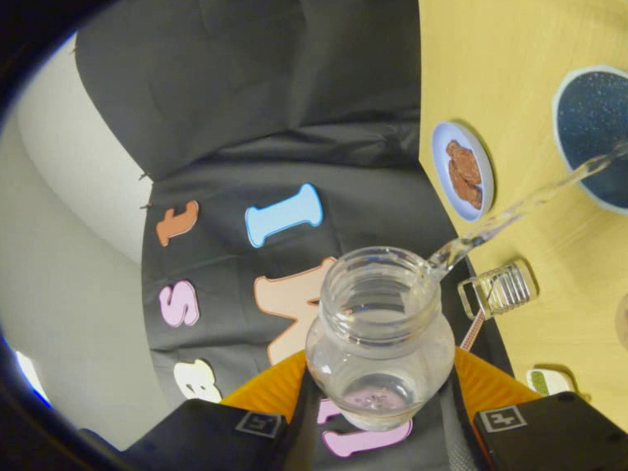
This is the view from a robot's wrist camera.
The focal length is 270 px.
Given the small plate at column 462, row 171 and the bottle at column 380, row 339, return the one farther from the camera. -> the small plate
How much more depth does the point at column 346, row 208 have than the point at column 559, row 206? Give it in cm. -> 68 cm
The point at column 267, row 407 — depth? Give it in cm. -> 8 cm
quick q: the point at column 556, row 331 farther from cam than the point at column 370, row 216? True or false? -> false
How much more remote from the camera is the point at column 254, row 145 than the point at column 401, row 141? Give it in cm. -> 22 cm
